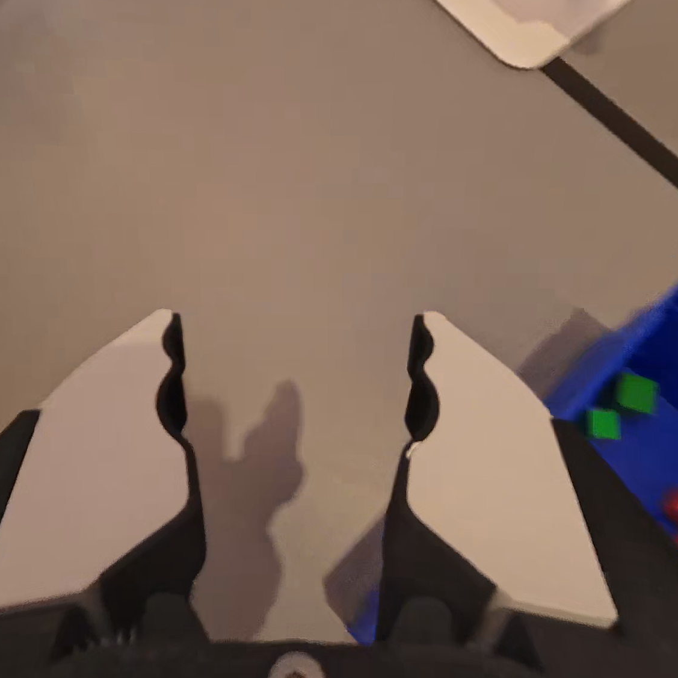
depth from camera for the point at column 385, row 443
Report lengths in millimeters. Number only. 365
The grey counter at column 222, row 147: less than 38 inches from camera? Yes
